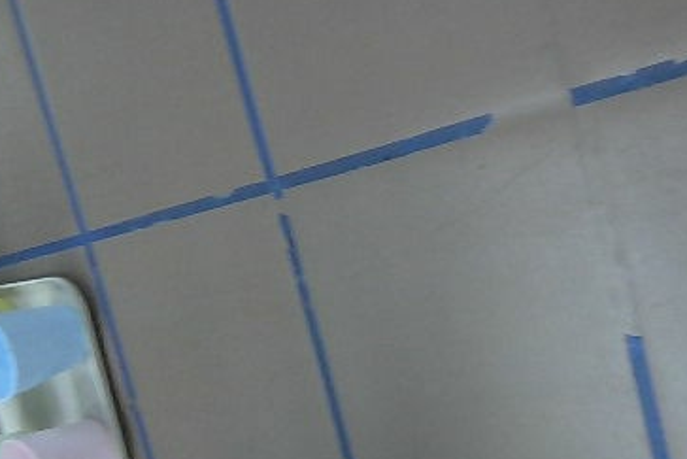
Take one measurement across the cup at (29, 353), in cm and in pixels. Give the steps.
Actual span ≈ 6.7 cm
Edge pixels: (15, 309), (39, 383)
Span in pixels = √((39 − 15)² + (383 − 309)²) = 78 px
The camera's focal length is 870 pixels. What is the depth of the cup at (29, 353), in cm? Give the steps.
Distance from the camera = focal length × actual span ÷ span in pixels = 870 × 6.7 ÷ 78 = 74.7 cm
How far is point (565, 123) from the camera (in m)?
0.49
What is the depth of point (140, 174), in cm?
70.5
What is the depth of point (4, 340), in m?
0.73
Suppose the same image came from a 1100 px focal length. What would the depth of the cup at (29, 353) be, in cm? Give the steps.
Distance from the camera = focal length × actual span ÷ span in pixels = 1100 × 6.7 ÷ 78 = 94.5 cm
